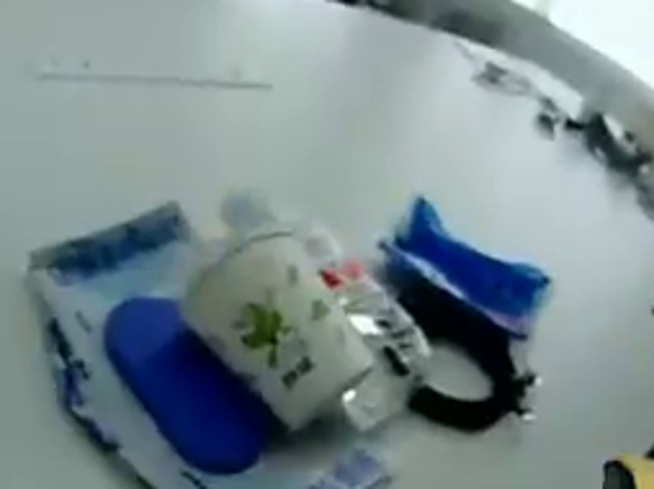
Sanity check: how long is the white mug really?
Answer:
8.6 cm
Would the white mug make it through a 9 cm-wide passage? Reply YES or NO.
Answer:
YES
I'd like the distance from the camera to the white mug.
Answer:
24.9 cm
